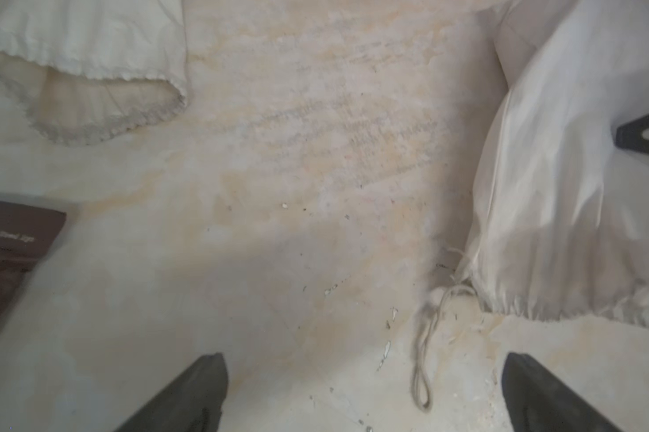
Q1. Is the drawstring @ (424, 349) within 2 inches of the gripper's line of approach? (yes/no)
A1. No.

Q2. In the approach direction, what's the distance between the fingertips and the drawstring @ (424, 349) in inches?
A2. About 2.6 inches.

